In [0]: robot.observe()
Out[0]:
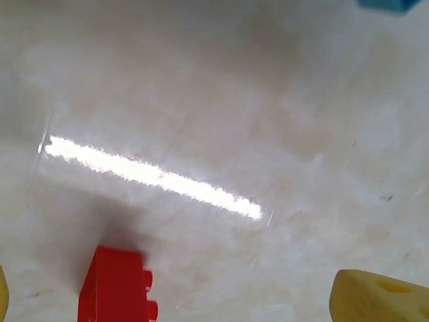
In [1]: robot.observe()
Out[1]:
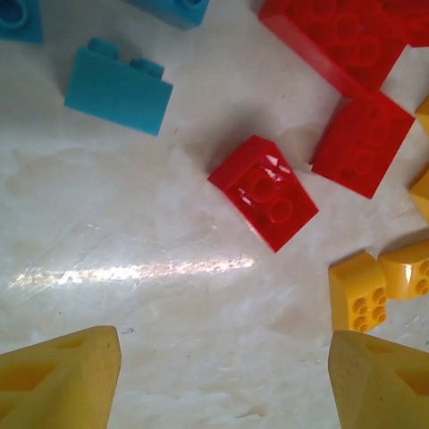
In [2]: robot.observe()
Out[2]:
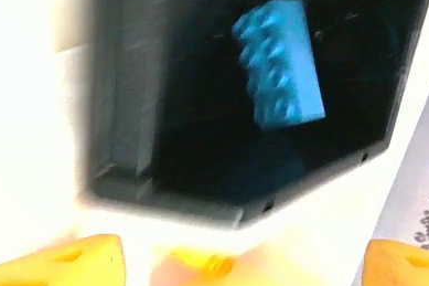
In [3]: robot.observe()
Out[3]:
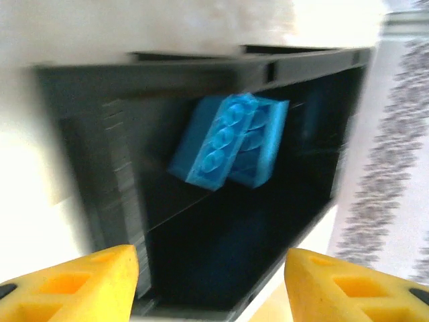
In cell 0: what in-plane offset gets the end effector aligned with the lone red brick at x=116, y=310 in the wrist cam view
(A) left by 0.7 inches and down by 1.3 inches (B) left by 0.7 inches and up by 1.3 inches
A
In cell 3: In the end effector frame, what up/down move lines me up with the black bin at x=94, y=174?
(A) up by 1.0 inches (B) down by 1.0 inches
A
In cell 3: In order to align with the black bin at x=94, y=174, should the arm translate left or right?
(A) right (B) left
B
